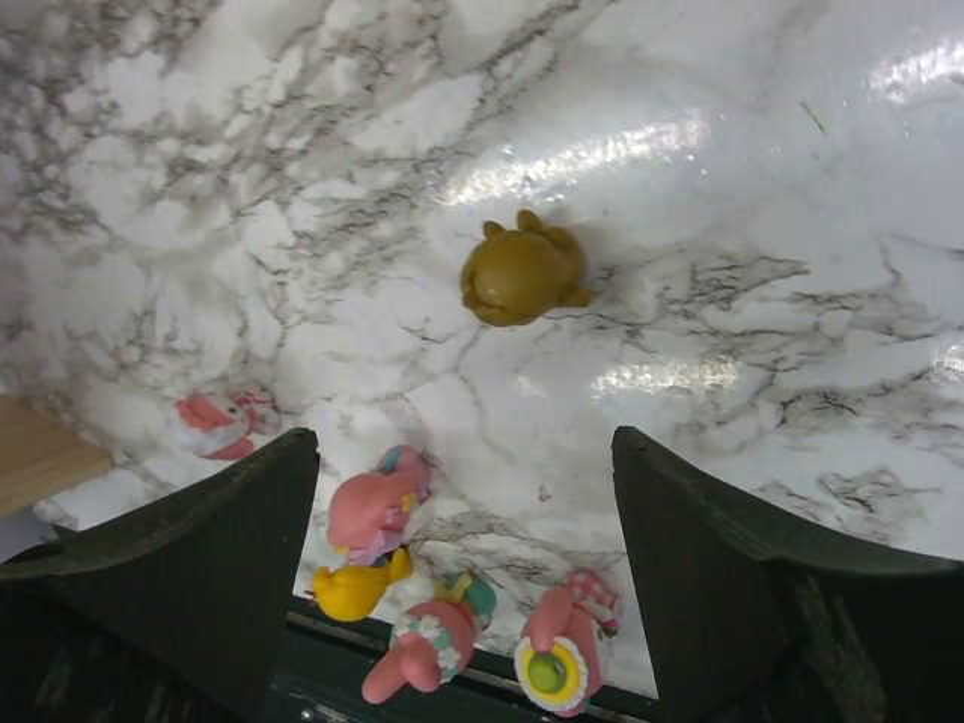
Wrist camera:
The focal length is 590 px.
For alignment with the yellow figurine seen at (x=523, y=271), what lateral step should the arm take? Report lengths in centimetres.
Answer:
2.0 cm to the right.
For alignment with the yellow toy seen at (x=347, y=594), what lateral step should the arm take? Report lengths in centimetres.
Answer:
6.9 cm to the left.
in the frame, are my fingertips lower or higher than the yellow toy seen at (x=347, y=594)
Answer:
Higher.
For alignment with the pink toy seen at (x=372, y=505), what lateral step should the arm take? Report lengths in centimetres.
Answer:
4.8 cm to the left.
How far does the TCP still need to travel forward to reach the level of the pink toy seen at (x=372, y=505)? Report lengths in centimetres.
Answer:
Roughly 5.0 cm.
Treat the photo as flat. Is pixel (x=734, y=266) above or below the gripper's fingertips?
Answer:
Above.
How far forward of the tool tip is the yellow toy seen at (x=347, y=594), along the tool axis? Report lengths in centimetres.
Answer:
Roughly 3.0 cm.
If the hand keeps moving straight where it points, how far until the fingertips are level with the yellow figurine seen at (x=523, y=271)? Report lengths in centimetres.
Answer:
Roughly 7.7 cm.
